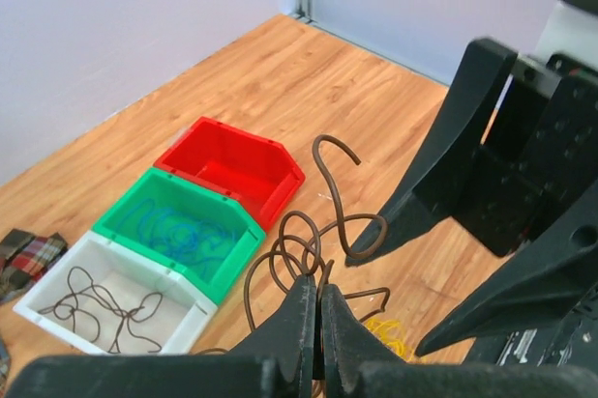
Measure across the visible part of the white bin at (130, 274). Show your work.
True size ~ 18.5 cm
Edges: (49, 271), (194, 343)
Size in the image = sqrt((194 - 49)**2 + (343 - 271)**2) = 162 px
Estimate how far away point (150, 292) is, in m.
0.549
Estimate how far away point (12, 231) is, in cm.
59.1
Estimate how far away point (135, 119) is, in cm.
74.2
